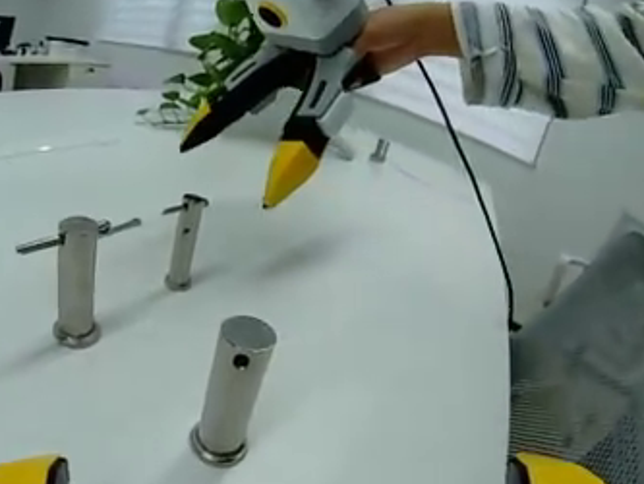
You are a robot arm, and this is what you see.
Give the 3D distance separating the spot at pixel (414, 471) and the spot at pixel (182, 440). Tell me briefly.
Roughly 4.5 inches in a straight line.
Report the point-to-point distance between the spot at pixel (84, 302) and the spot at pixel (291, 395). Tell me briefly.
approx 4.6 inches
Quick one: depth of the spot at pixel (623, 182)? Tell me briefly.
Maybe 76.0 inches.
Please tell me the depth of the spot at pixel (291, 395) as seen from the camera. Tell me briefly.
Depth: 8.0 inches.
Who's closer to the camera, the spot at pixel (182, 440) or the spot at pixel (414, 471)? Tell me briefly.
The spot at pixel (182, 440) is closer.
